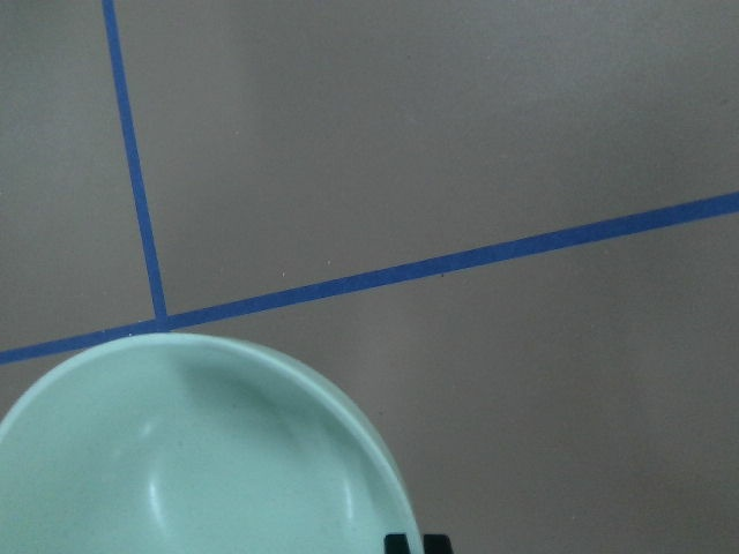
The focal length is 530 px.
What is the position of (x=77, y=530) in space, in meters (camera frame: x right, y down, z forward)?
(-0.101, 0.088, 0.183)

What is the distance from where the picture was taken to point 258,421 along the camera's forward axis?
0.633ft

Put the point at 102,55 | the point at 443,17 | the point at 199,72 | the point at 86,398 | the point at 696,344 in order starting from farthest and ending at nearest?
1. the point at 102,55
2. the point at 199,72
3. the point at 443,17
4. the point at 696,344
5. the point at 86,398

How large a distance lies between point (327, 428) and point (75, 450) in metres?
0.087

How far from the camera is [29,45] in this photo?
416 mm

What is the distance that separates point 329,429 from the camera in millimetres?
192

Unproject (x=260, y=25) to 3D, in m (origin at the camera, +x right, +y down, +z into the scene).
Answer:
(-0.073, -0.166, 0.354)

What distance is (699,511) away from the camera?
10.72 inches

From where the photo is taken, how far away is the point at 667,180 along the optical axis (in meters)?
0.279

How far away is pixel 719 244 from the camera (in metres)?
0.272

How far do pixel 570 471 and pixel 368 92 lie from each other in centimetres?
25.0

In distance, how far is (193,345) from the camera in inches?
7.18

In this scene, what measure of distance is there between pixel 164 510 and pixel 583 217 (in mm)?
245

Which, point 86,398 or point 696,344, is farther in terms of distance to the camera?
point 696,344

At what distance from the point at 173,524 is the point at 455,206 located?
0.215 m

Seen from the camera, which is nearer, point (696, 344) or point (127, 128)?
point (696, 344)

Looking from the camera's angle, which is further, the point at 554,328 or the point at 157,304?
the point at 157,304

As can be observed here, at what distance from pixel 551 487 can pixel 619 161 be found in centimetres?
18.2

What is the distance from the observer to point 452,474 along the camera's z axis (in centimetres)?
31.0

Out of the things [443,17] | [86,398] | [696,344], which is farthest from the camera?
[443,17]

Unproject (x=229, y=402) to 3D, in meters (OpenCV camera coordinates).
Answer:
(-0.050, 0.046, 0.191)

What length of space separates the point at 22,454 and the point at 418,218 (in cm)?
22.4

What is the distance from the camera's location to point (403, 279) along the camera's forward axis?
321mm
